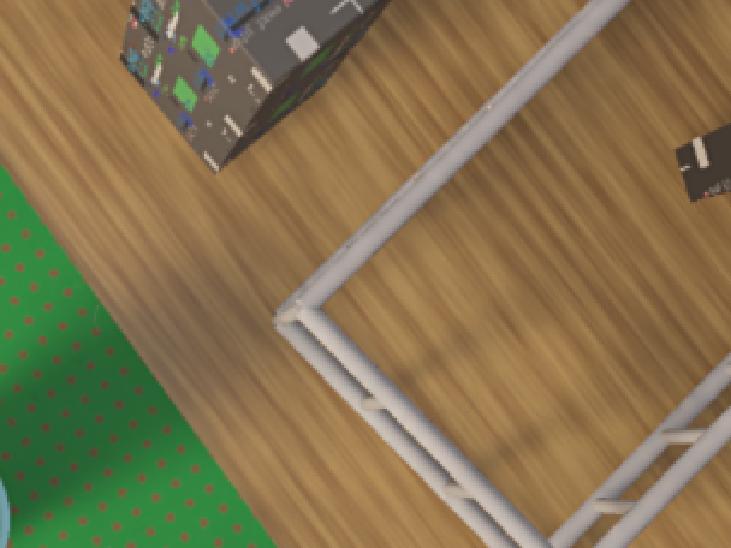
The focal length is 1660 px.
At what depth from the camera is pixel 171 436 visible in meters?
0.793

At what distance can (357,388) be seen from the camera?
2.637ft

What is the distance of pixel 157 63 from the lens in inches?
29.37

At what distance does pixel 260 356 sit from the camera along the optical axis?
2.651ft

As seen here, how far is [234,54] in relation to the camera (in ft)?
2.068

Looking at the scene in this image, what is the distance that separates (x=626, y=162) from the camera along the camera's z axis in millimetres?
855

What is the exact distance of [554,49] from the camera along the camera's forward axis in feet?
2.535
